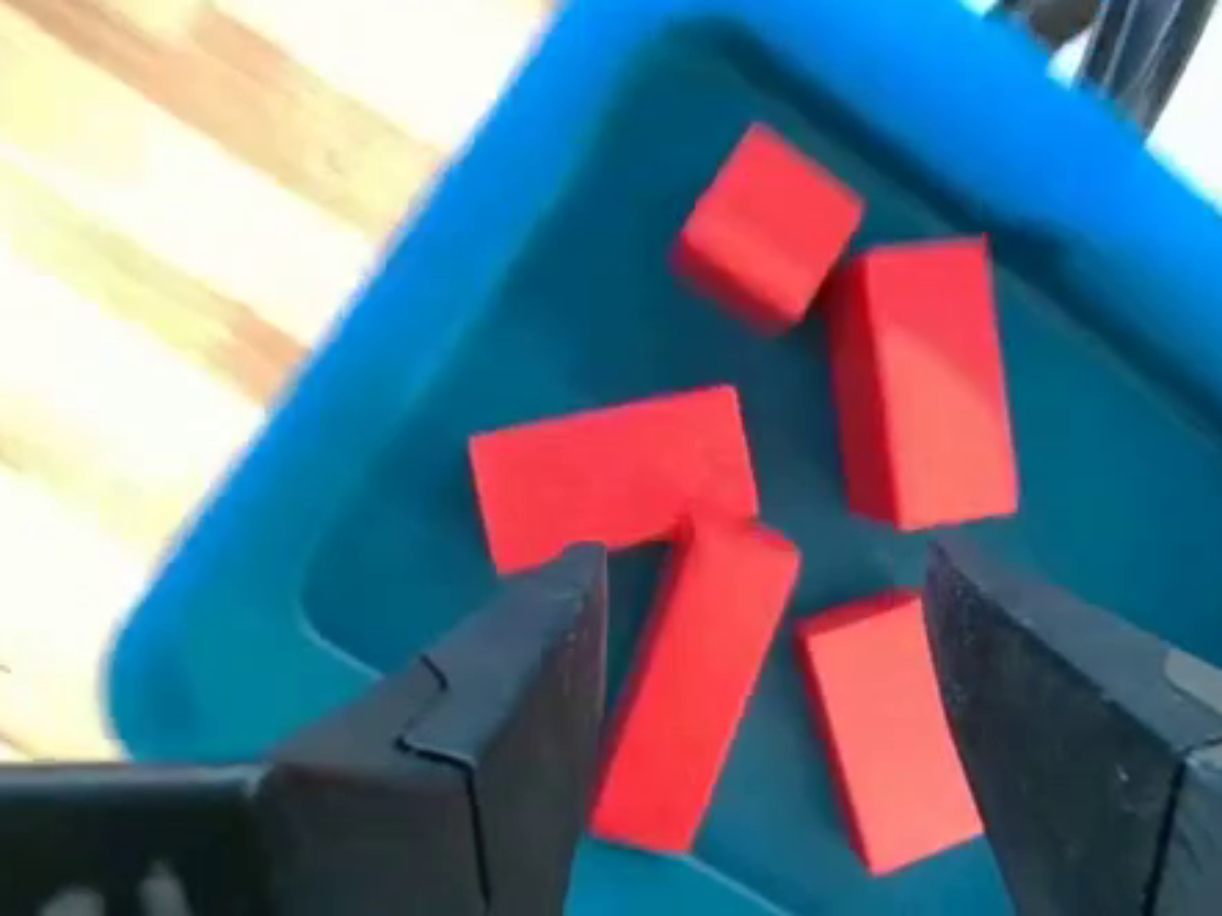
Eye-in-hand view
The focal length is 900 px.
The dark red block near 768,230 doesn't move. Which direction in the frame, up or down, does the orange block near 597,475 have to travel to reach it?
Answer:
up
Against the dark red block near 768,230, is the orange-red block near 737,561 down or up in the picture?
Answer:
down
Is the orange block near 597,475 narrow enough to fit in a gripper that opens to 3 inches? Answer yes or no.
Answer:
yes
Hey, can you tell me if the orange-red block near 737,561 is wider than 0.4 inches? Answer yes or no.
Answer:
yes
